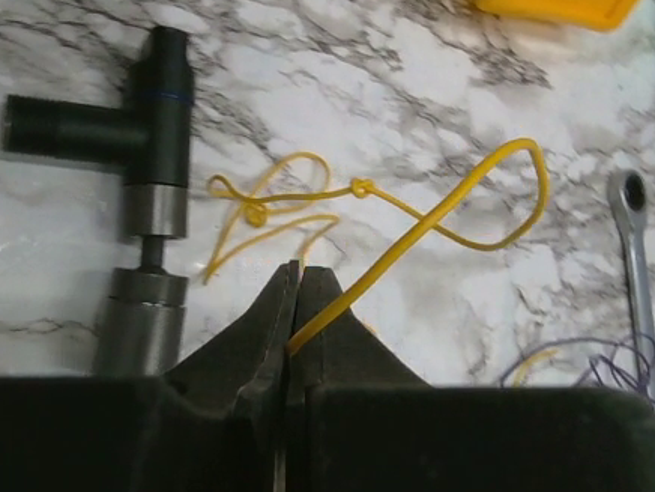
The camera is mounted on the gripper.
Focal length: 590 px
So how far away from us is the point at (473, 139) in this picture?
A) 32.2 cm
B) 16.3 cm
A
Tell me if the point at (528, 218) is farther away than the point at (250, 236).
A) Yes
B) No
A
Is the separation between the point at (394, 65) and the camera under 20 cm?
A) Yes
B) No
B
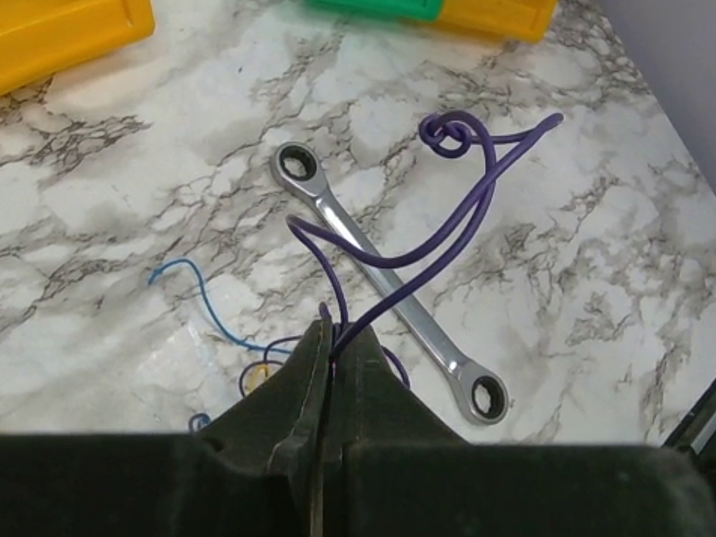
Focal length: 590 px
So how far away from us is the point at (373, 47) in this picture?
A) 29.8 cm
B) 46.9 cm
B
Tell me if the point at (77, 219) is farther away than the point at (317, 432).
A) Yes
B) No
A
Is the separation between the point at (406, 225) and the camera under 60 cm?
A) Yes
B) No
A
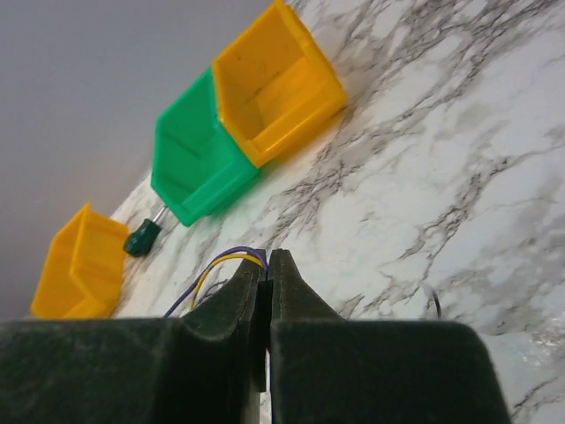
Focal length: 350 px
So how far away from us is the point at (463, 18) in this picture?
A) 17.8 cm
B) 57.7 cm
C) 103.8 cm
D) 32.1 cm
D
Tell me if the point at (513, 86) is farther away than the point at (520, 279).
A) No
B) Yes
B
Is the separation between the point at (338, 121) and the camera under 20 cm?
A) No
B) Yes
A
